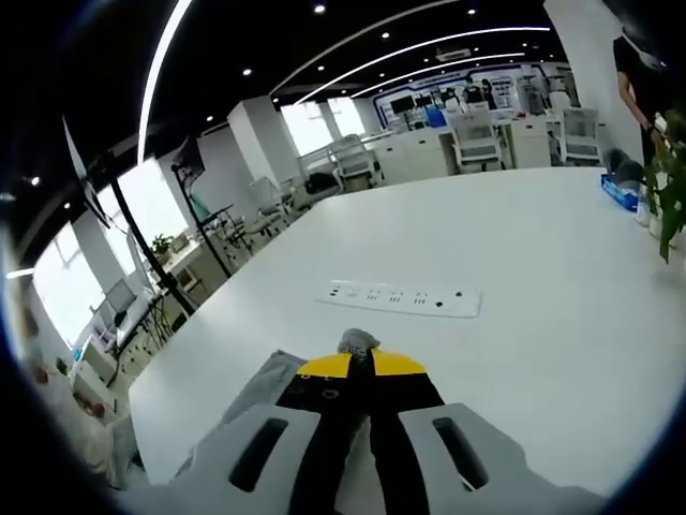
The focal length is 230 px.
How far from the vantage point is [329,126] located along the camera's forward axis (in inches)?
225.69

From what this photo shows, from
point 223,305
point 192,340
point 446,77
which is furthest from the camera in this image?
point 446,77

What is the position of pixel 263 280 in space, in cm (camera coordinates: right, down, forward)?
(-25.9, 8.3, 60.2)

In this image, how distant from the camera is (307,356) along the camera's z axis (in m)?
0.32

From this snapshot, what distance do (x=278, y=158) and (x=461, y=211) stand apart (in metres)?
4.28

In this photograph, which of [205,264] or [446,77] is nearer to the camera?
[205,264]

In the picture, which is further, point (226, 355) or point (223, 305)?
point (223, 305)

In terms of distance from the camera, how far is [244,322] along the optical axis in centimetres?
45.6

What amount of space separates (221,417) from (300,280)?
0.35 meters

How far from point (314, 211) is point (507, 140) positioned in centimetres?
226.0

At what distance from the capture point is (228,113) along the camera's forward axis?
12.376 feet

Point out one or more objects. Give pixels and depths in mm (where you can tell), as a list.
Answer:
- blue box [621,195]
- white power strip [402,298]: 354 mm

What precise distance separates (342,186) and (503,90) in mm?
5023

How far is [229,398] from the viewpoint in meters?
0.28

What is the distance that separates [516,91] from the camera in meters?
1.93

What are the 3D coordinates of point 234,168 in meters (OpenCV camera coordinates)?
(-2.687, -1.823, 4.310)

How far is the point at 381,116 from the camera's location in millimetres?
5912

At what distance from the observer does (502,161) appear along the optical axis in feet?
6.20
